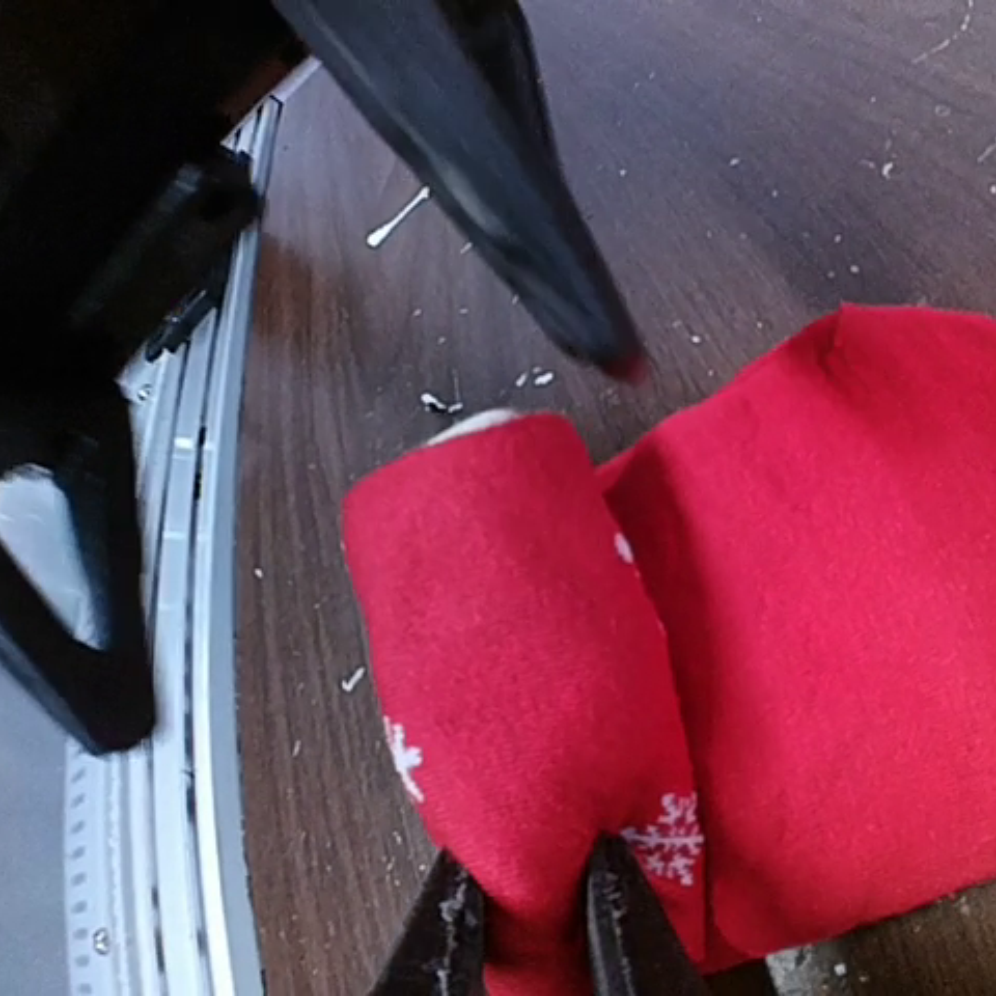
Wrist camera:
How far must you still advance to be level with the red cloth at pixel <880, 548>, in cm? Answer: 1.2cm
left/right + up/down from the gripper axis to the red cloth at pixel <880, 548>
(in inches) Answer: 1.8in right / 1.8in up
